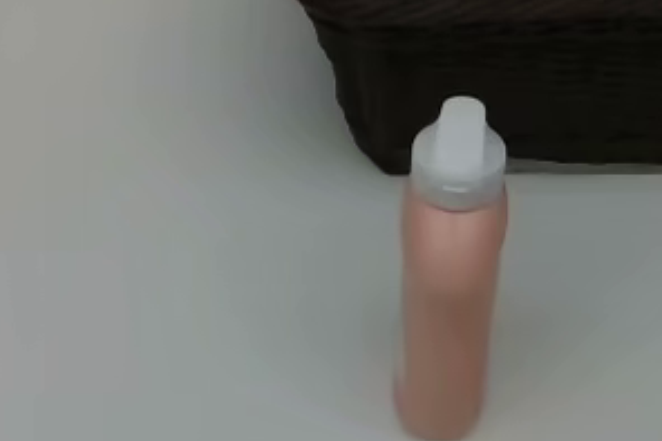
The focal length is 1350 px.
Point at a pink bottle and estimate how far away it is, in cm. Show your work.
Location: (450, 303)
Endpoints: (400, 264), (498, 274)
Apparent size = sqrt((498 - 400)^2 + (274 - 264)^2) = 99 px
Real size: about 3.0 cm
Distance from the camera = focal length * real size / apparent size = 1350 * 3.0 / 99 = 40.9 cm
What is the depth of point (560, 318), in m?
0.509
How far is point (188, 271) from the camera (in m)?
0.518
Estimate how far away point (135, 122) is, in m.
0.571
